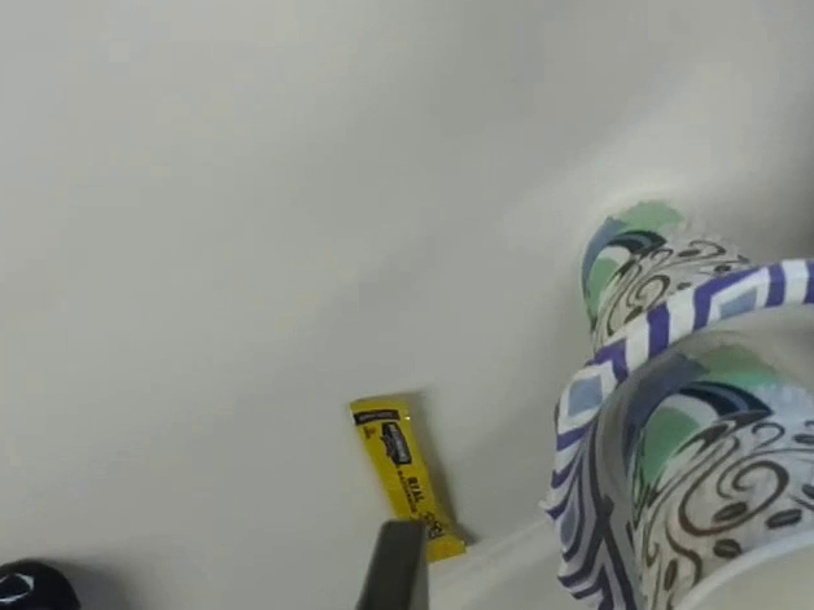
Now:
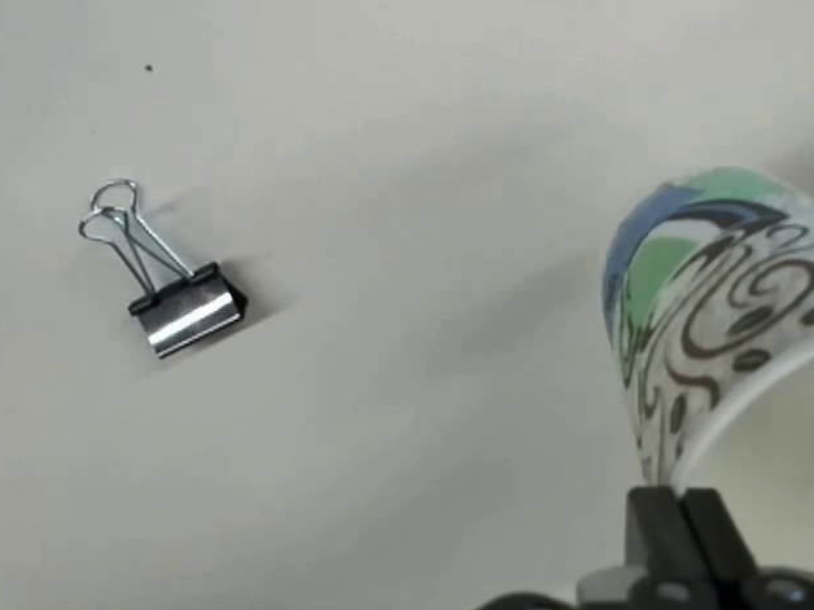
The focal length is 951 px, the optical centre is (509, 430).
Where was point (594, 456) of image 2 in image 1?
[284, 376]
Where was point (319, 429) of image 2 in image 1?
[32, 386]
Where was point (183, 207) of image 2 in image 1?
out of view
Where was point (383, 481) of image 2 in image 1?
[107, 423]
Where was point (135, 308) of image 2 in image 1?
out of view
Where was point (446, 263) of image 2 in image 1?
[79, 228]
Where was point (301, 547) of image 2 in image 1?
[62, 490]
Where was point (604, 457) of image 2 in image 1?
[295, 375]
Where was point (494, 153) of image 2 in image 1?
[79, 127]
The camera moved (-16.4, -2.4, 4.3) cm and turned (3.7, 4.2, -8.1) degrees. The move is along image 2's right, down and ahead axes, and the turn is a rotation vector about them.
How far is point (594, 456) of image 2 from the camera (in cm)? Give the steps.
Same point in image 1: (284, 376)
Lens distortion: small
Corrected for the turn = (284, 376) rotated by (-3.7, -4.2, 8.1) degrees = (216, 400)
Shift in x = 216 − 594 = -378 px
Pixels from centre = 216 − 509 = -293 px
Depth = (focal length × move right − pixels from centre × move ahead) ÷ shift = (951 × (-16.4) − (-293) × 4.3) ÷ (-378) = (-15596.4 − (-1259.9)) ÷ (-378) = -14336.5 ÷ (-378) = 37.9 cm
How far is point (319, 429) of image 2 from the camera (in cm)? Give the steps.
Same point in image 1: (32, 386)
Lens distortion: small
Corrected for the turn = (32, 386) rotated by (-3.7, -4.2, 8.1) degrees = (-50, 372)
Shift in x = -50 − 319 = -369 px
Pixels from centre = -50 − 509 = -559 px
Depth = (focal length × move right − pixels from centre × move ahead) ÷ shift = (951 × (-16.4) − (-559) × 4.3) ÷ (-369) = (-15596.4 − (-2403.7)) ÷ (-369) = -13192.7 ÷ (-369) = 35.8 cm
